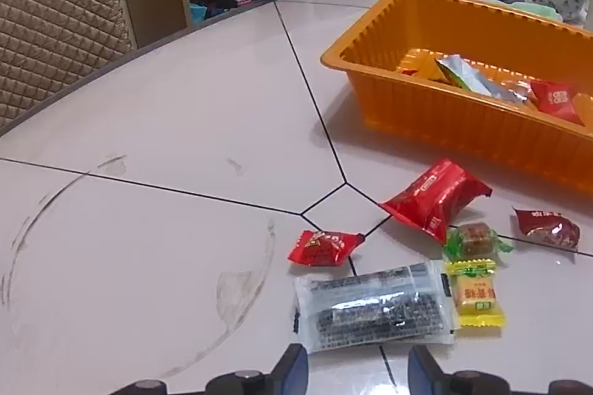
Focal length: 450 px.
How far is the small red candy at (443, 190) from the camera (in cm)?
30.6
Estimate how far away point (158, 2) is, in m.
0.937
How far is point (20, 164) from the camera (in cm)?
34.7
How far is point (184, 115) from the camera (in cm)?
38.7
